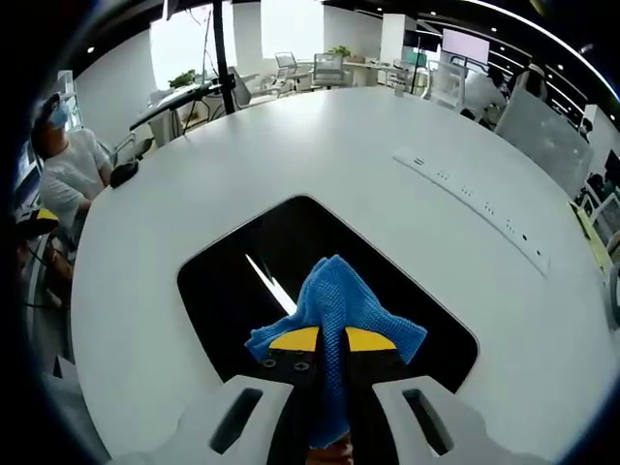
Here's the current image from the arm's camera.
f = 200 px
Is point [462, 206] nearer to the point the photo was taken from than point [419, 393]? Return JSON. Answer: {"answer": false}
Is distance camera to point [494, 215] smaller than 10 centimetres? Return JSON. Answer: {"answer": false}
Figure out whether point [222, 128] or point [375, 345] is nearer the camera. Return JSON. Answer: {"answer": "point [375, 345]"}
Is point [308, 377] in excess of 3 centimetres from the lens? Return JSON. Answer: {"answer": true}
